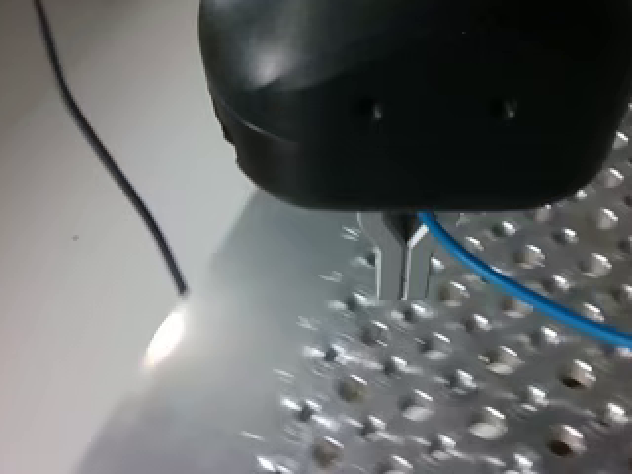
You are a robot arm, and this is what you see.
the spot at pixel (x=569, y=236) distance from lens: 196 mm
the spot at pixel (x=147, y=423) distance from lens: 187 mm
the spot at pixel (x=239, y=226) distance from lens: 237 mm
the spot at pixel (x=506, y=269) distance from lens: 192 mm
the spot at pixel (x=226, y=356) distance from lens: 197 mm
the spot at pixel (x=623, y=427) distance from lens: 150 mm
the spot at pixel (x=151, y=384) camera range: 197 mm
